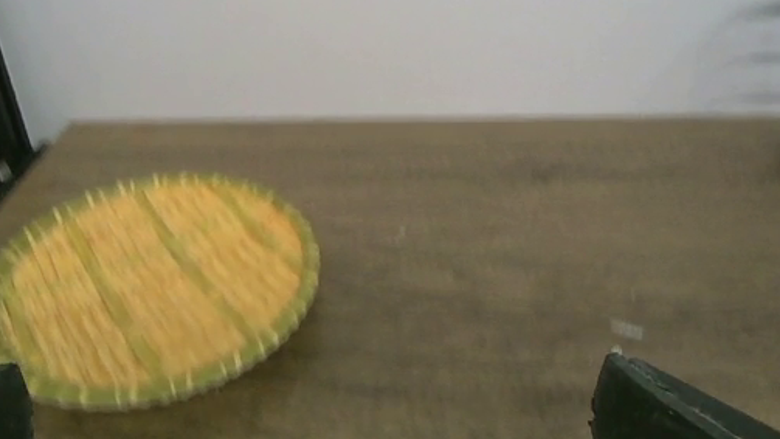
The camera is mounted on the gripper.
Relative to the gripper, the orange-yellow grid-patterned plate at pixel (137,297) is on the left.
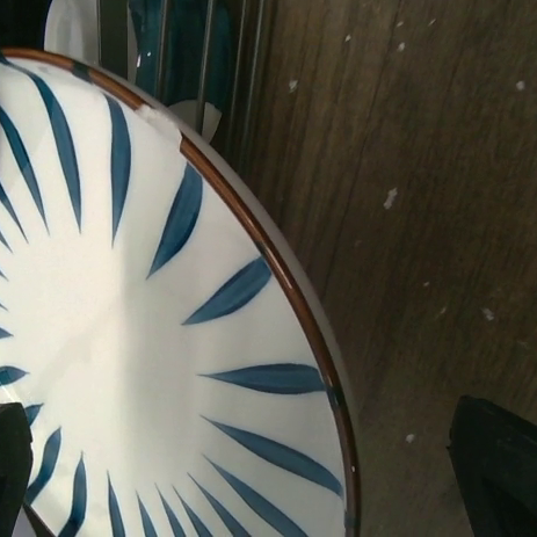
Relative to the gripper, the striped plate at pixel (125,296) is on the left.
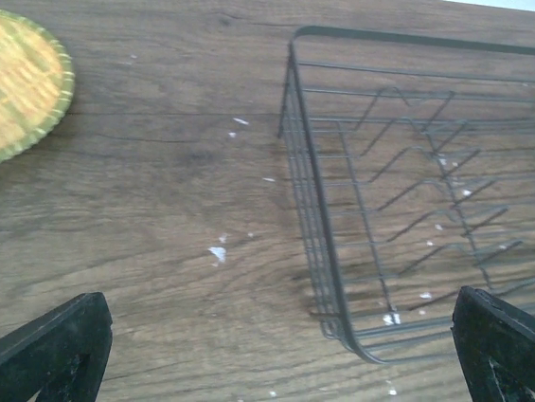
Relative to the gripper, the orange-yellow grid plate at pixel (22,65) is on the left.
